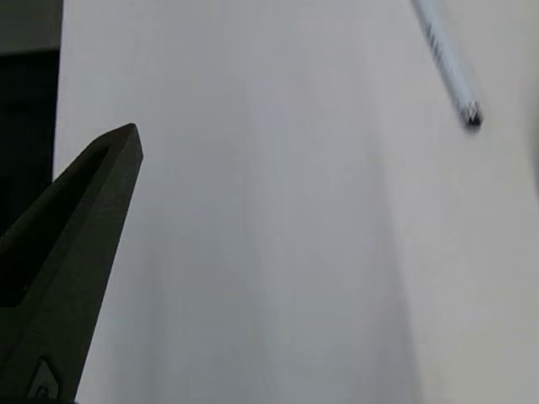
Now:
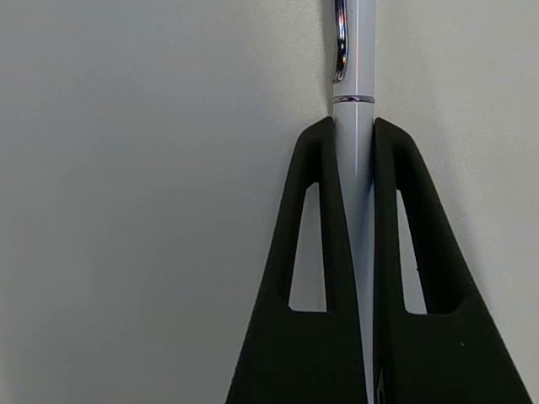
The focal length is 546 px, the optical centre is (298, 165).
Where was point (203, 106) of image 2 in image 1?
[313, 41]
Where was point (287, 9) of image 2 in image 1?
[350, 13]
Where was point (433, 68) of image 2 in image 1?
[408, 37]
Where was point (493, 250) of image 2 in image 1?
[429, 106]
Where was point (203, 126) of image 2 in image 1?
[312, 48]
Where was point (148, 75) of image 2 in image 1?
[293, 29]
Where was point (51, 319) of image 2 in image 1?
[239, 107]
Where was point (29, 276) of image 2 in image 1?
[234, 90]
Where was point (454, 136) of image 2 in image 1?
[415, 62]
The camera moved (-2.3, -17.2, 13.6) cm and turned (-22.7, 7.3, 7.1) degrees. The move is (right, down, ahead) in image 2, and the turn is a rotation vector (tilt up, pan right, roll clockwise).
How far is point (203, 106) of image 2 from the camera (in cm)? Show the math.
Match in image 1: (313, 41)
Lens distortion: small
Corrected for the turn = (313, 41) rotated by (22.7, -7.3, -7.1) degrees = (204, -222)
Parallax in y = -222 - 106 = -328 px
Pixels from centre = -222 - 165 = -387 px
Depth = (focal length * move down - pixels from centre * move ahead) / parallax = (546 * (-17.2) - (-387) * 13.6) / (-328) = (-9391.2 - (-5263.2)) / (-328) = -4128 / (-328) = 12.6 cm
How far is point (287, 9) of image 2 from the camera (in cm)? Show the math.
Match in image 1: (350, 13)
Lens distortion: small
Corrected for the turn = (350, 13) rotated by (22.7, -7.3, -7.1) degrees = (244, -267)
Parallax in y = -267 - 9 = -276 px
Pixels from centre = -267 - 165 = -432 px
Depth = (focal length * move down - pixels from centre * move ahead) / parallax = (546 * (-17.2) - (-432) * 13.6) / (-276) = (-9391.2 - (-5875.2)) / (-276) = -3516 / (-276) = 12.7 cm
